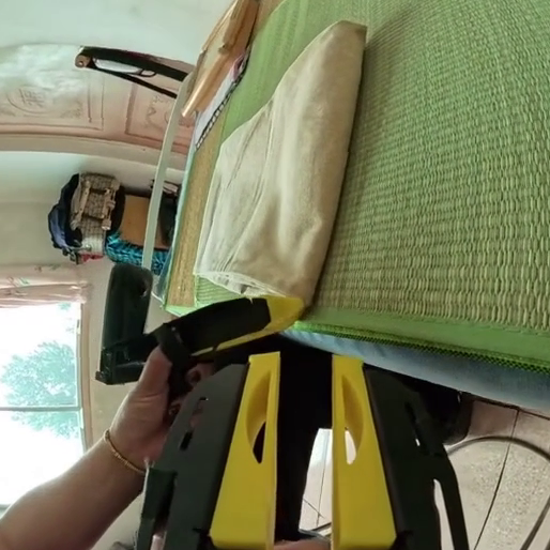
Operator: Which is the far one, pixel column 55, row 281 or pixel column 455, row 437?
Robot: pixel column 55, row 281
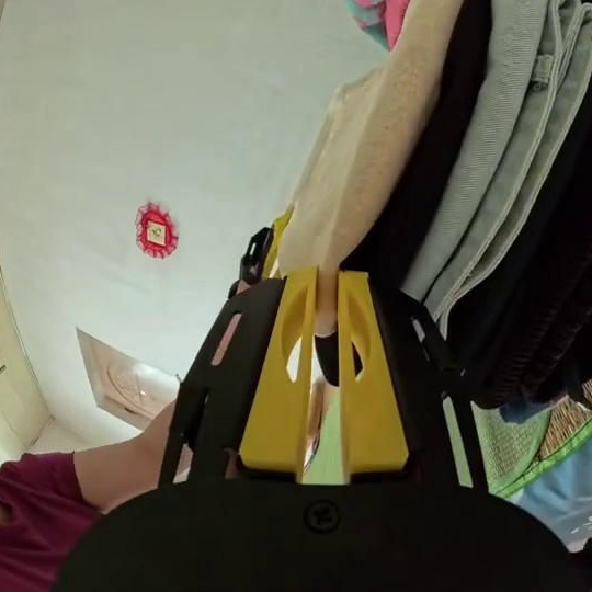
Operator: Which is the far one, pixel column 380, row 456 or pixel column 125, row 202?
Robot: pixel column 125, row 202
